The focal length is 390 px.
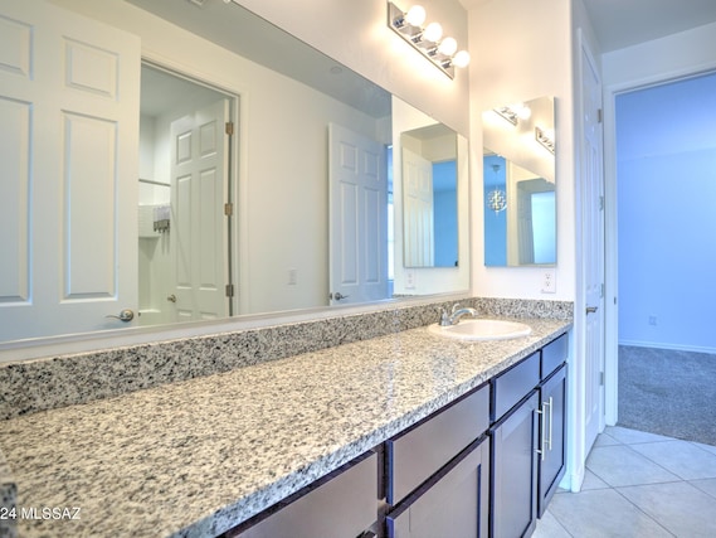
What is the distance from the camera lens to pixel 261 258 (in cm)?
115

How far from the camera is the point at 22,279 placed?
29.0 inches

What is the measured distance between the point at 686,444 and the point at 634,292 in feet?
10.3

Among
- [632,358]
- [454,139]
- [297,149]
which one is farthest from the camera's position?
[632,358]

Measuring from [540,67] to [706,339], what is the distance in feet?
14.3

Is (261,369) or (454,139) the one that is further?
(454,139)

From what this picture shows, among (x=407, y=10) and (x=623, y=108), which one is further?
(x=623, y=108)

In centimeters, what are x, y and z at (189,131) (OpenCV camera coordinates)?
(-42, -35, 99)

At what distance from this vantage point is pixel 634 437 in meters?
2.32

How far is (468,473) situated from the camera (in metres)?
0.97

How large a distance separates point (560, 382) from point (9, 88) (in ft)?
6.51

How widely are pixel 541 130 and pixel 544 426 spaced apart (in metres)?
1.41

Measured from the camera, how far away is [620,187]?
482cm

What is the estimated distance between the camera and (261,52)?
3.77 feet

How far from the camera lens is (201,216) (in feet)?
3.34

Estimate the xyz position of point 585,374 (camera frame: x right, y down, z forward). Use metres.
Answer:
(1.20, 0.56, 1.99)

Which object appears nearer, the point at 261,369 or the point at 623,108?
the point at 261,369

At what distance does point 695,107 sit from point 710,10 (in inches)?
61.7

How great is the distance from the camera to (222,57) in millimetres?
1054

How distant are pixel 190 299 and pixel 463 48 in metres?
2.05

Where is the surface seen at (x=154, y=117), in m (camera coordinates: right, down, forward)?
(-0.48, -0.35, 0.92)

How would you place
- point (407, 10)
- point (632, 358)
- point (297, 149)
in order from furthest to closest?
point (632, 358) > point (407, 10) > point (297, 149)

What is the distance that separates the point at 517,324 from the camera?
1.70 meters
